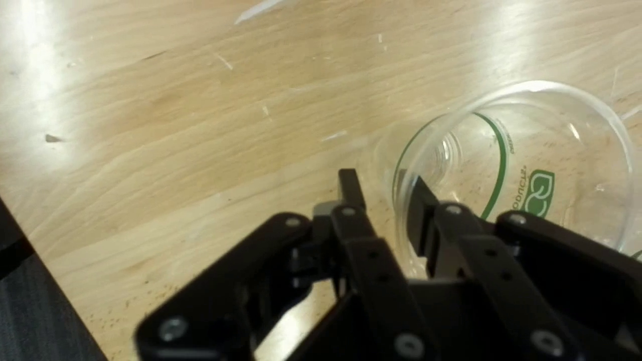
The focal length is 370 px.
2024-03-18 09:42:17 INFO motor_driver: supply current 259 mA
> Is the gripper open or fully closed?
Partly open
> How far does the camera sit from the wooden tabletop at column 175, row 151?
0.226 m
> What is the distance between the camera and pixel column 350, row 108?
0.233 m
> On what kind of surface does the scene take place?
A pale wooden tabletop
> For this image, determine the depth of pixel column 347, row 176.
0.159 m
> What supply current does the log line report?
The log line reports a supply current of 259 mA.
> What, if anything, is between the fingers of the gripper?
The rim of a clear plastic cup
